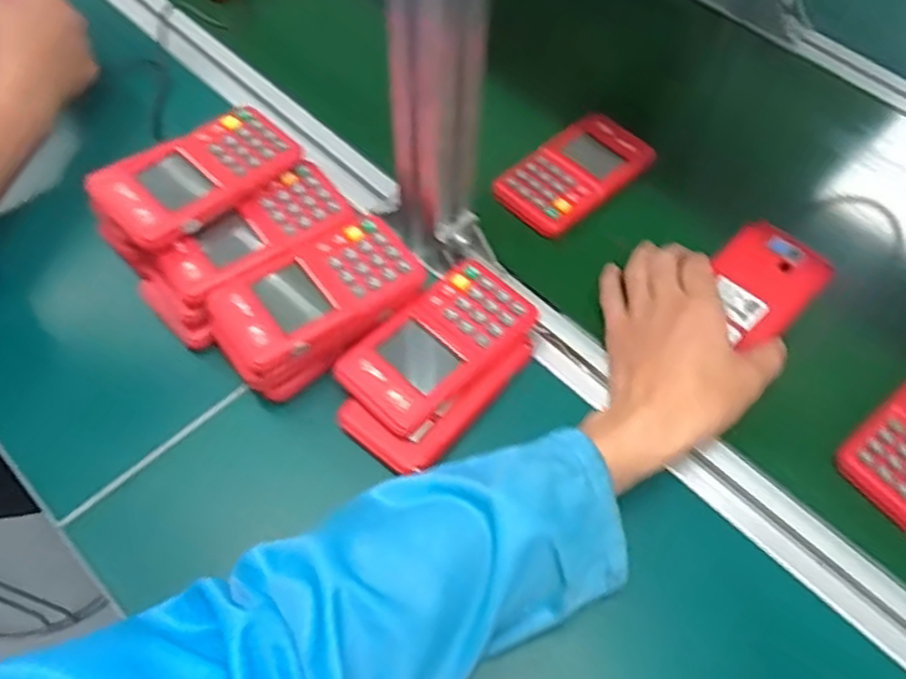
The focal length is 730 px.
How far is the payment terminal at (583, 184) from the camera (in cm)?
59.3
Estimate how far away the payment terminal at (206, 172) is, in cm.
51.4
